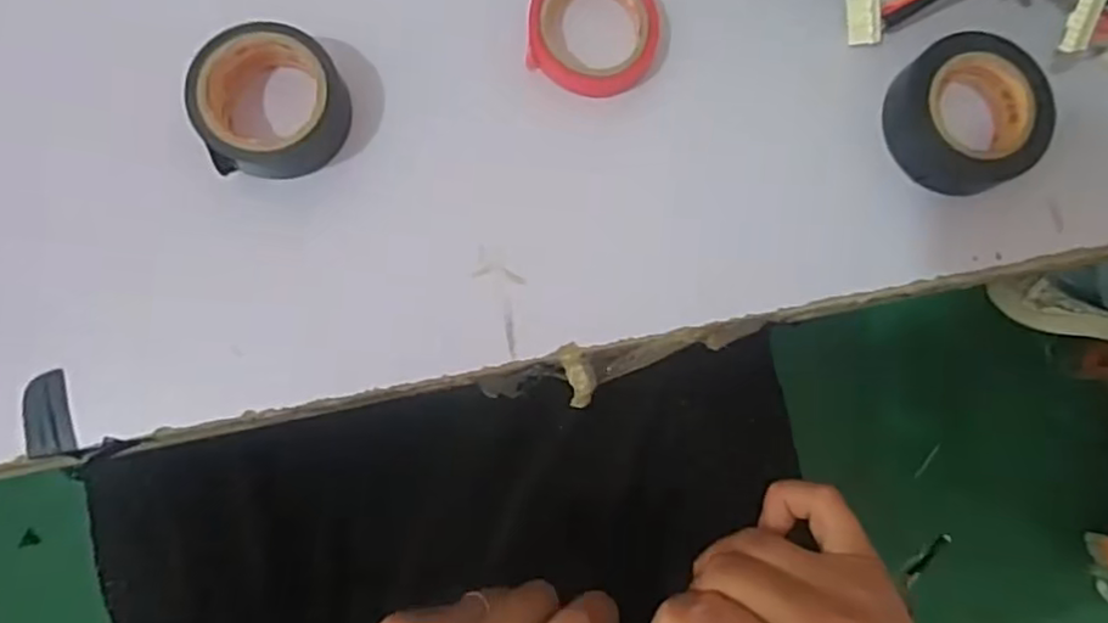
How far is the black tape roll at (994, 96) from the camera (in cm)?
25.1
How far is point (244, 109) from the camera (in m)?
0.218
